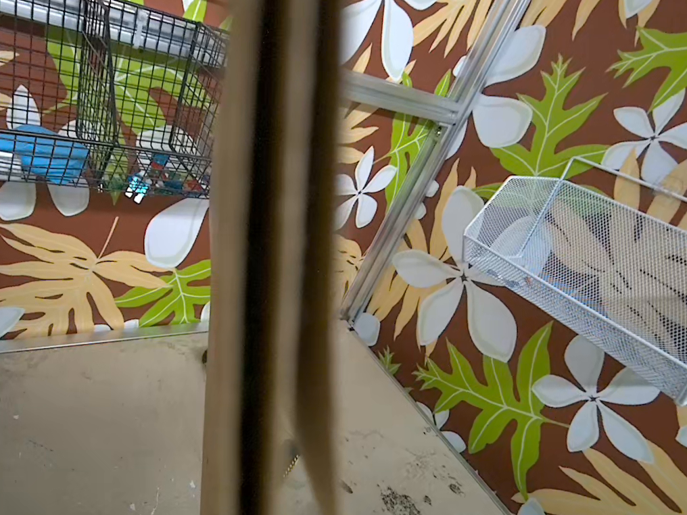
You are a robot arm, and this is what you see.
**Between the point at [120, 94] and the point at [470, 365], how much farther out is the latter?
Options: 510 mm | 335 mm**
335 mm

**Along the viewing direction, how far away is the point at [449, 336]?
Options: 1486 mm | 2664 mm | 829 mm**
829 mm

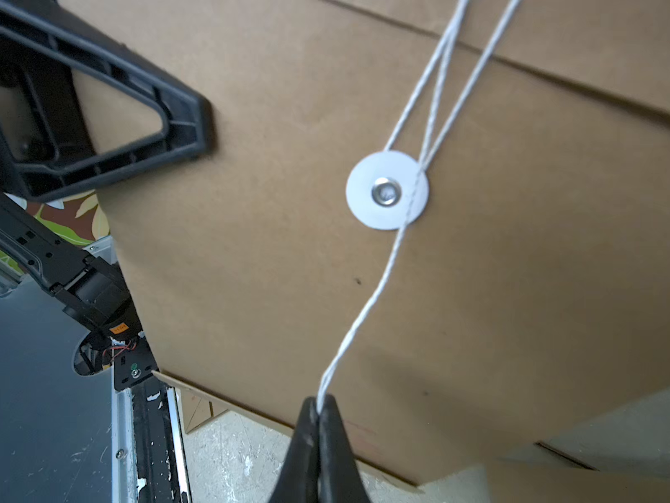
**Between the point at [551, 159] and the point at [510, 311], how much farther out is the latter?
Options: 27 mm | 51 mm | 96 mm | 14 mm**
27 mm

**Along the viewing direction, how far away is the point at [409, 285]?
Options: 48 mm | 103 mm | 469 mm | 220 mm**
103 mm

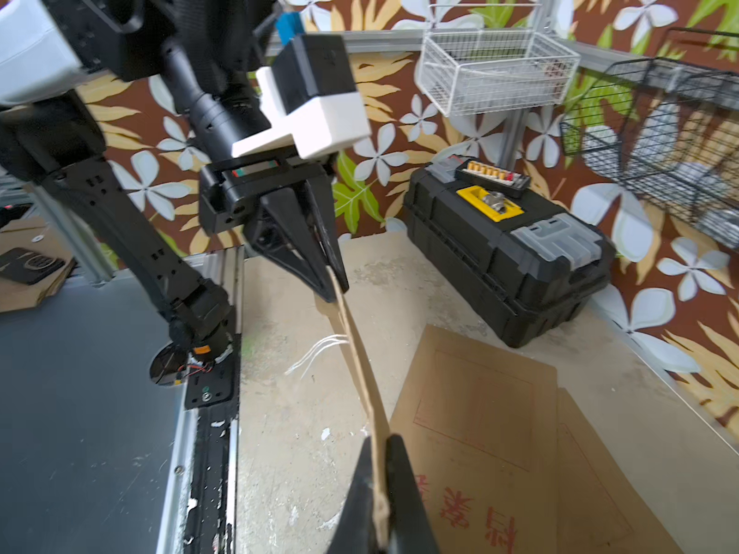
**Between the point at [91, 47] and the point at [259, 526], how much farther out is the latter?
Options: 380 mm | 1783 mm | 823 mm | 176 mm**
176 mm

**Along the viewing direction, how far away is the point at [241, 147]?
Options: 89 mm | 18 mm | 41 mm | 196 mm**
196 mm

